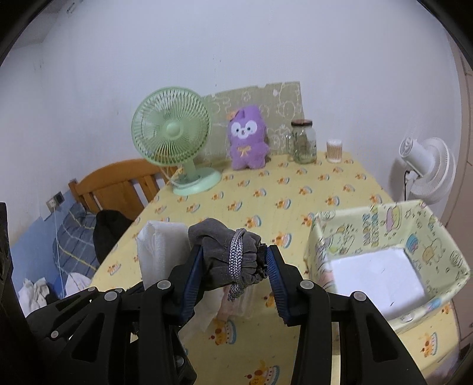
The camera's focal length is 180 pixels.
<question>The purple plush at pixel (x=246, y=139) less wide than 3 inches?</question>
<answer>no</answer>
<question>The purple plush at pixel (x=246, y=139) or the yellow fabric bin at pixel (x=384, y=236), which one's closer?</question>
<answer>the yellow fabric bin</answer>
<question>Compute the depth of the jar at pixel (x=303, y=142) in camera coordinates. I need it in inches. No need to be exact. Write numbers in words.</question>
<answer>twenty-one inches</answer>
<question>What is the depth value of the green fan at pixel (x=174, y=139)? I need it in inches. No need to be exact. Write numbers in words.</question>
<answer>seventeen inches</answer>
